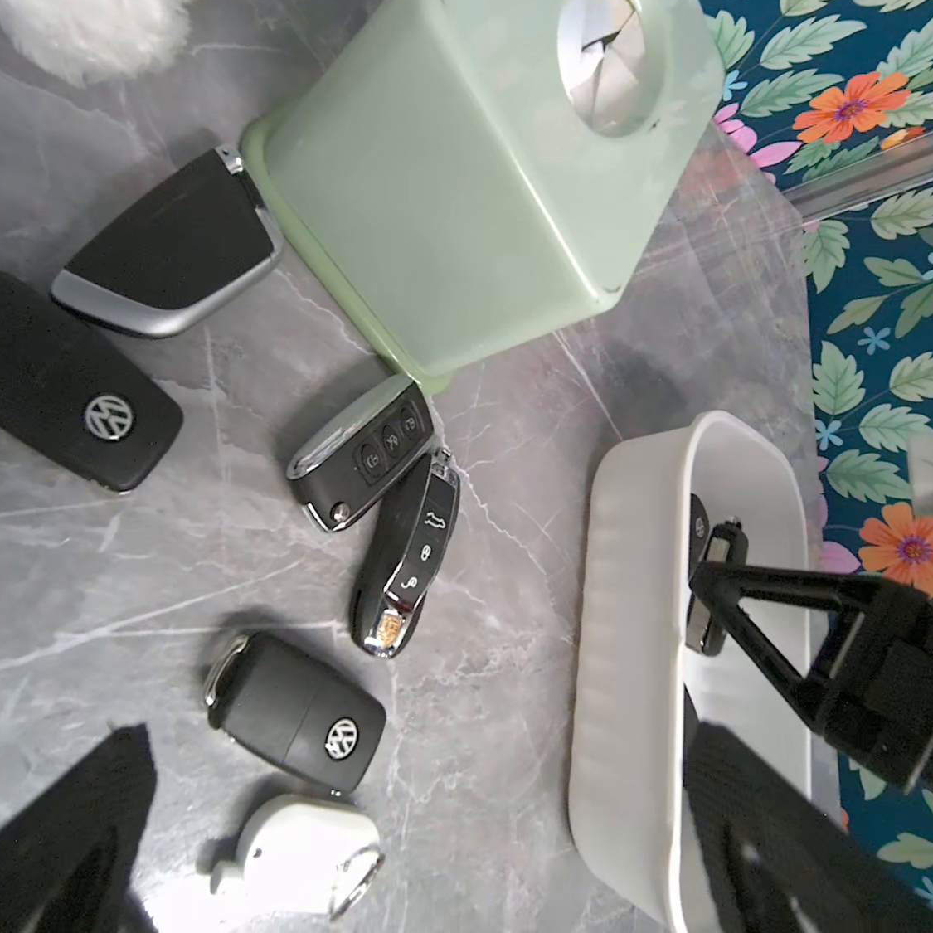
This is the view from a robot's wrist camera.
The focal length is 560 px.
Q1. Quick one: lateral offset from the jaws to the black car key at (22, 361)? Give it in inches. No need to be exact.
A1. Left: 4 inches

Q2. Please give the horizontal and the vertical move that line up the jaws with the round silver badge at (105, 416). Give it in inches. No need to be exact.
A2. Left: 4 inches; up: 1 inch

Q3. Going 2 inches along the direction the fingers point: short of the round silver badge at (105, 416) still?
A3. Yes

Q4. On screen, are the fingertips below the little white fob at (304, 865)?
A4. No

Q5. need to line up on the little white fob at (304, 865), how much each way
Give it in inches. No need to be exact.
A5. Left: 2 inches; down: 5 inches

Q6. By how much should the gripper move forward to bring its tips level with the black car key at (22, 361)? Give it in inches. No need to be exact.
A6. 3 inches

